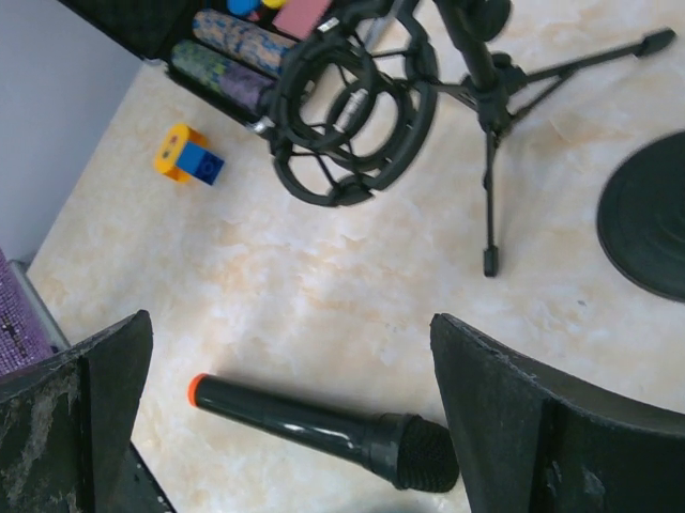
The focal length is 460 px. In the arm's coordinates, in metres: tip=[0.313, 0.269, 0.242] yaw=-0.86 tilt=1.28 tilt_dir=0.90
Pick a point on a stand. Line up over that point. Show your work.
Stand: at (679, 197)
Going straight down, the gripper lands at: (462, 384)
Gap right in the picture ≈ 0.146 m
Gap up in the picture ≈ 0.100 m
Picture right, in the arm's axes = (cos(yaw), sin(yaw)) = (cos(-0.86), sin(-0.86)) = (0.652, -0.758)
Picture up, in the arm's axes = (-sin(yaw), cos(yaw)) = (0.758, 0.652)
Move = gap right × picture right + gap up × picture up = 0.146 × (0.652, -0.758) + 0.100 × (0.758, 0.652) = (0.171, -0.045) m
Goal = tip + move = (0.313, 0.269) + (0.171, -0.045) = (0.484, 0.224) m
Length of the move = √(0.171² + (-0.045)²) = 0.177 m
Already lined up (within 0.02 m)? 0.177 ≥ 0.02, so no
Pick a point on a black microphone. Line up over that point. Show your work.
Black microphone: at (398, 444)
Going straight down, the gripper lands at: (462, 384)
Gap right in the picture ≈ -0.035 m
Gap up in the picture ≈ -0.039 m
Picture right, in the arm's axes = (cos(yaw), sin(yaw)) = (cos(-0.86), sin(-0.86)) = (0.652, -0.758)
Picture up, in the arm's axes = (-sin(yaw), cos(yaw)) = (0.758, 0.652)
Move = gap right × picture right + gap up × picture up = -0.035 × (0.652, -0.758) + (-0.039) × (0.758, 0.652) = (-0.052, 0.001) m
Goal = tip + move = (0.313, 0.269) + (-0.052, 0.001) = (0.261, 0.270) m
Length of the move = √((-0.052)² + 0.001²) = 0.052 m
Already lined up (within 0.02 m)? 0.052 ≥ 0.02, so no
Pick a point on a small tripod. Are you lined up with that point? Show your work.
Small tripod: at (487, 80)
Going straight down, the gripper lands at: (462, 384)
Gap right in the picture ≈ 0.059 m
Gap up in the picture ≈ 0.172 m
Picture right, in the arm's axes = (cos(yaw), sin(yaw)) = (cos(-0.86), sin(-0.86)) = (0.652, -0.758)
Picture up, in the arm's axes = (-sin(yaw), cos(yaw)) = (0.758, 0.652)
Move = gap right × picture right + gap up × picture up = 0.059 × (0.652, -0.758) + 0.172 × (0.758, 0.652) = (0.169, 0.067) m
Goal = tip + move = (0.313, 0.269) + (0.169, 0.067) = (0.482, 0.336) m
Length of the move = √(0.169² + 0.067²) = 0.182 m
Lined up (within 0.02 m)? 0.182 ≥ 0.02, so no
